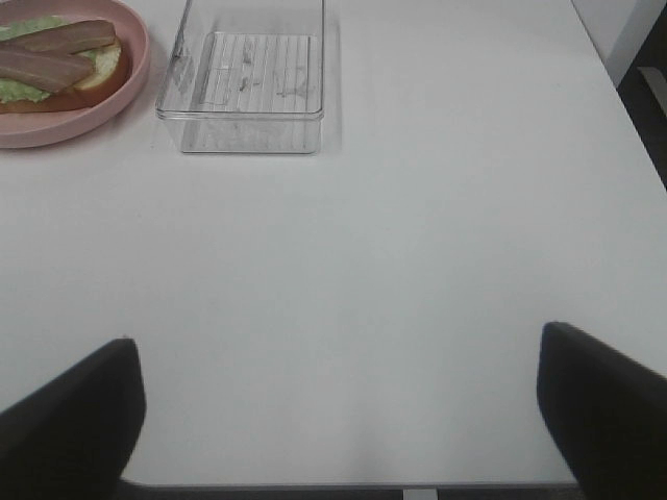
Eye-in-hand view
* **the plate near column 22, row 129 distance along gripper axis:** 35.9 centimeters
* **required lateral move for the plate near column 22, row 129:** left
